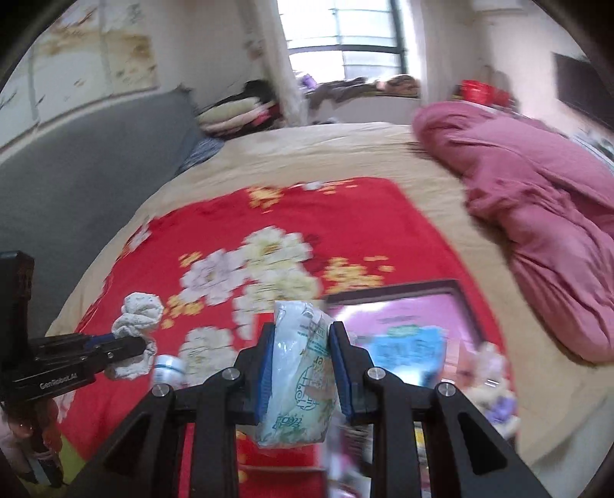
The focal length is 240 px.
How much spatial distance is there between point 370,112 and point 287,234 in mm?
2630

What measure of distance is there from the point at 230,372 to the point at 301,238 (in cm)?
43.9

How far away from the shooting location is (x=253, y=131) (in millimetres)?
1611

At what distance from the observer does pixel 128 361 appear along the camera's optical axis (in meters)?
0.14

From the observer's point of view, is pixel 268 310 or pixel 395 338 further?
pixel 268 310

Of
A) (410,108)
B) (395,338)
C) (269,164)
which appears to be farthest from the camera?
(410,108)

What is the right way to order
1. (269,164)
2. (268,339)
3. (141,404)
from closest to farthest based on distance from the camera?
(141,404) < (268,339) < (269,164)

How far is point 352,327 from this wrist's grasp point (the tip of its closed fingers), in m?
0.22

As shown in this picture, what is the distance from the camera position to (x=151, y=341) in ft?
0.54

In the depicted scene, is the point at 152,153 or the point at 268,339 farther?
the point at 152,153

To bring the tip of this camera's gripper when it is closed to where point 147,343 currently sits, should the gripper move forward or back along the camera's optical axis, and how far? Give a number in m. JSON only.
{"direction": "forward", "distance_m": 0.033}

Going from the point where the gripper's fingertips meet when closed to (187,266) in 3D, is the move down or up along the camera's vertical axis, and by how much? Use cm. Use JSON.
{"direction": "up", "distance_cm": 4.0}

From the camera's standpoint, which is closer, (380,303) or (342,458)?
(342,458)

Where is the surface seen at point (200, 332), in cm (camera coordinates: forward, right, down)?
(35.6, -17.4, 10.8)

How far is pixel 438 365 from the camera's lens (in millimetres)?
259

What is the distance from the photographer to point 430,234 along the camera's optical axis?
0.45 m

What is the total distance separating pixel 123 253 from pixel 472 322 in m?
0.89

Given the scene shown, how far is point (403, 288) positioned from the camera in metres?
0.34

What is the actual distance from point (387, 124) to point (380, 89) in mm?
1376

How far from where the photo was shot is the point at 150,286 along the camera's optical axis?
460 mm

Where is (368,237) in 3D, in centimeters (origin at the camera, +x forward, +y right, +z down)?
(47.8, 13.4, -6.3)

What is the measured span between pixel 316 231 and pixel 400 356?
0.32 metres

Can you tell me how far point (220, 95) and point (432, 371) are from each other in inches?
108.02

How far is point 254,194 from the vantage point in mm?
639

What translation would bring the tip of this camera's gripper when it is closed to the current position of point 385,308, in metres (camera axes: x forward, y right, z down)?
(0.211, 0.122, 0.025)

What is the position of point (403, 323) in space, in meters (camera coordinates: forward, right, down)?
(0.318, 0.145, 0.082)

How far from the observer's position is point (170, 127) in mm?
1138
